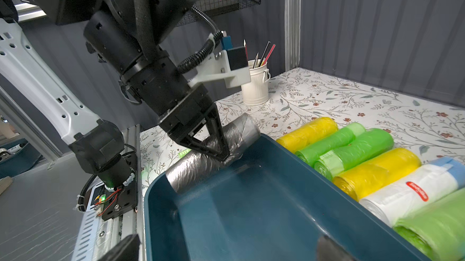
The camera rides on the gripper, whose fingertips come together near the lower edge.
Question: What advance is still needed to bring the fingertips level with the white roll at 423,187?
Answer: 5 inches or so.

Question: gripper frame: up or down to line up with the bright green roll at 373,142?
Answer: The gripper should go down.

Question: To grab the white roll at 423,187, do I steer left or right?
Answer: That's right.

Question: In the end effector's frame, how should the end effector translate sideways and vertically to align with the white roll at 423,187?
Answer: Move the gripper 10 inches right and 3 inches down.

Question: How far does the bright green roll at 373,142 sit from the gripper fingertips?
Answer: approx 14 inches

